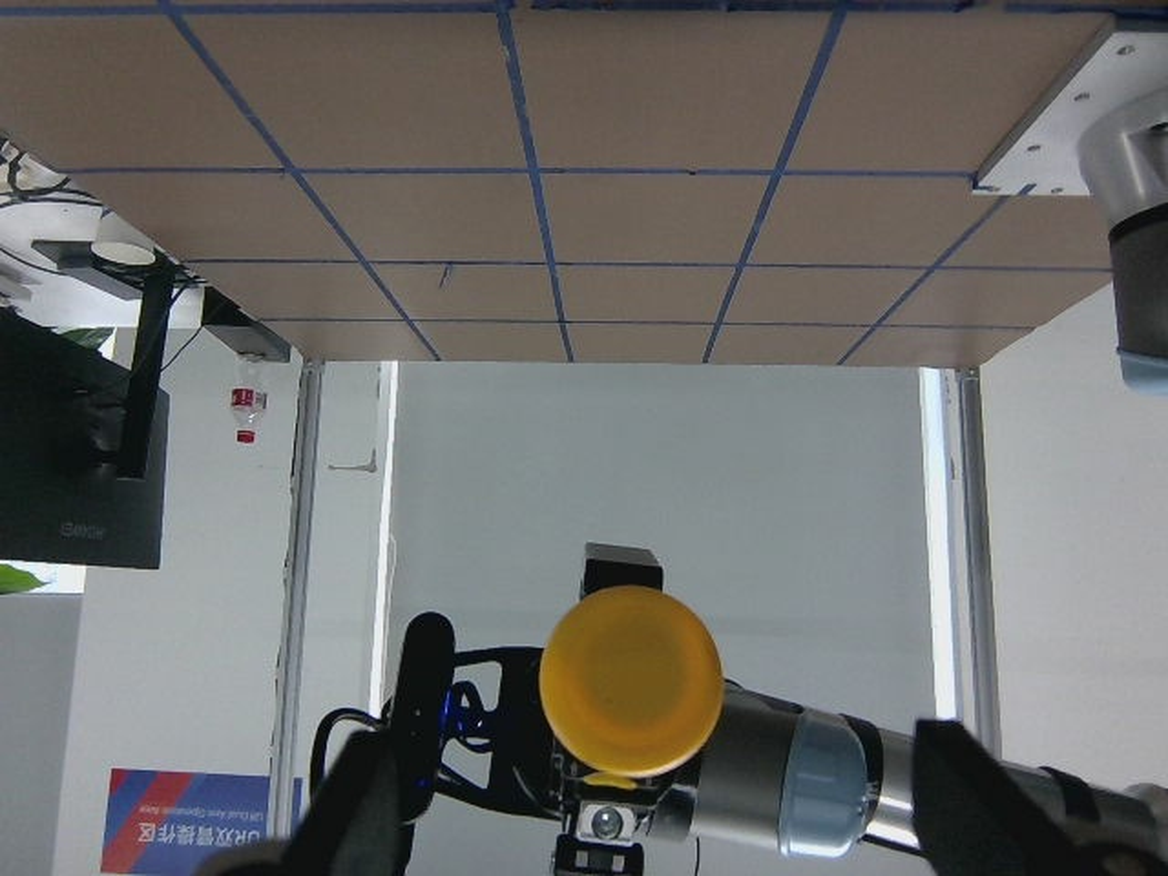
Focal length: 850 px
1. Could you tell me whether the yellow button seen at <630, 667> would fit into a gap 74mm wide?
yes
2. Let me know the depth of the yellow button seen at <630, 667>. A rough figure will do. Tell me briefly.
Measured from the camera, the yellow button seen at <630, 667> is 0.18m away.
